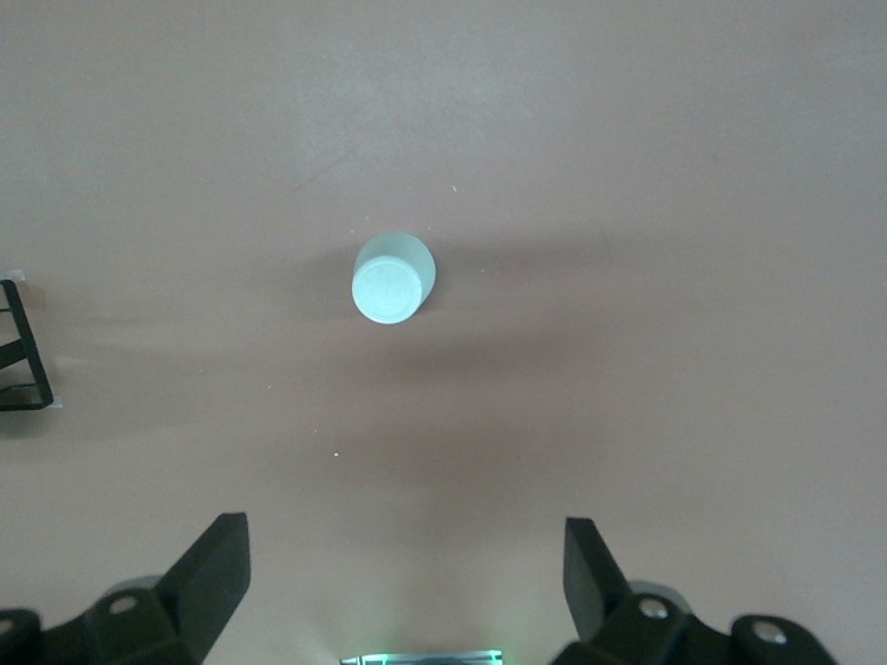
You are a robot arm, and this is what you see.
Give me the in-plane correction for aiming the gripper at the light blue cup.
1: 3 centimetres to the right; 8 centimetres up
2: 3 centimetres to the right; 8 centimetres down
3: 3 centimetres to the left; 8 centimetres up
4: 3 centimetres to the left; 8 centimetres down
3
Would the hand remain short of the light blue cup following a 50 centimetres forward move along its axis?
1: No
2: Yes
1
